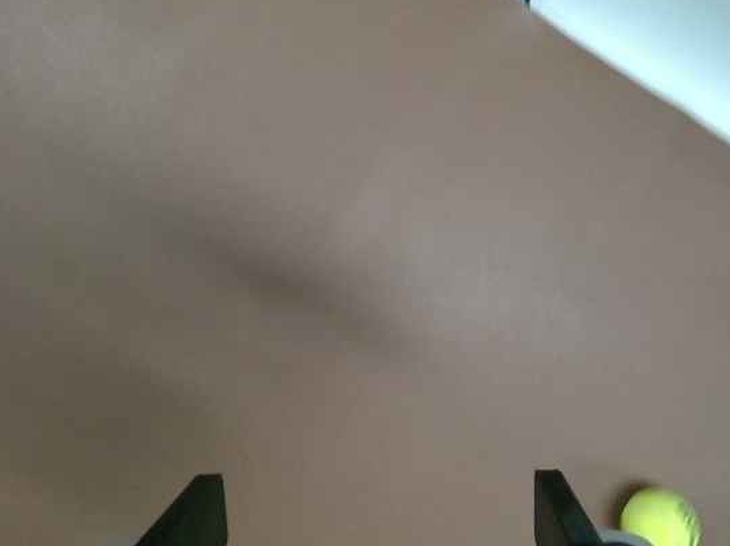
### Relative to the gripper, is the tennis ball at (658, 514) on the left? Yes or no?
No.

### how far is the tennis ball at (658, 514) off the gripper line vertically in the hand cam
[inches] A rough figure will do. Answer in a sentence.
For the arm to point straight at the tennis ball at (658, 514), its up/down shift in the gripper's own frame is 7 inches down.

